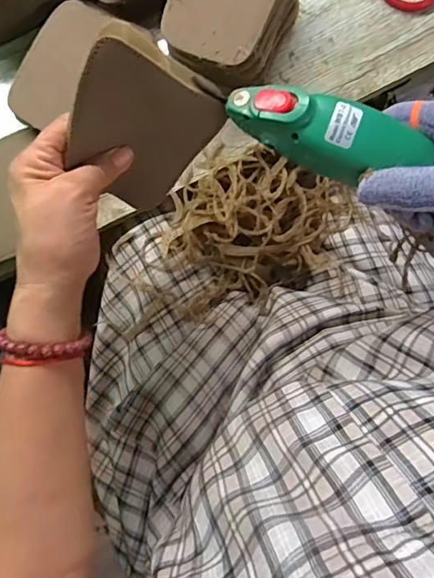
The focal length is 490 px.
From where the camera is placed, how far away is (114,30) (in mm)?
263

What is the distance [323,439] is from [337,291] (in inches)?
10.17

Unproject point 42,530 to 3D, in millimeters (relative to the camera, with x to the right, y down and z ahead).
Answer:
(-101, 138, 304)

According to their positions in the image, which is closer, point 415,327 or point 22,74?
point 415,327

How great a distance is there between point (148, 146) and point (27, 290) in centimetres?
12.4

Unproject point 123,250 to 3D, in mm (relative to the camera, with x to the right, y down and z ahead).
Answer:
(-88, -38, 463)

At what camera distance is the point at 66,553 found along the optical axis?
1.025ft

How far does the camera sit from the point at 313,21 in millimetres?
459

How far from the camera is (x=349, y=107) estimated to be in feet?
0.849

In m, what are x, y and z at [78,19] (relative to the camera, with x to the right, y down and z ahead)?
(-0.126, -0.244, 0.418)

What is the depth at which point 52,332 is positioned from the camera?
0.313 metres

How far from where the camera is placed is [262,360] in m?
0.423

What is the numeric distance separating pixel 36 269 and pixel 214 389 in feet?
0.663

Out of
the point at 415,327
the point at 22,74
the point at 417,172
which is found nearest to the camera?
the point at 417,172

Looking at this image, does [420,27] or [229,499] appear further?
[420,27]

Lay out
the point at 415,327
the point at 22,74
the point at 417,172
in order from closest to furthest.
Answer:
the point at 417,172
the point at 415,327
the point at 22,74

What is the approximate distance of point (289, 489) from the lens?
248 millimetres

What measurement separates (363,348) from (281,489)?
118 mm

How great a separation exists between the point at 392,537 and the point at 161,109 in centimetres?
25.7

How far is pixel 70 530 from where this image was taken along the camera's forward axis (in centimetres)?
31.5

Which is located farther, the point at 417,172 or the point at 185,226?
the point at 185,226

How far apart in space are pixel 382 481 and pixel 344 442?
0.092 ft

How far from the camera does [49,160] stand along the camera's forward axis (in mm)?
305
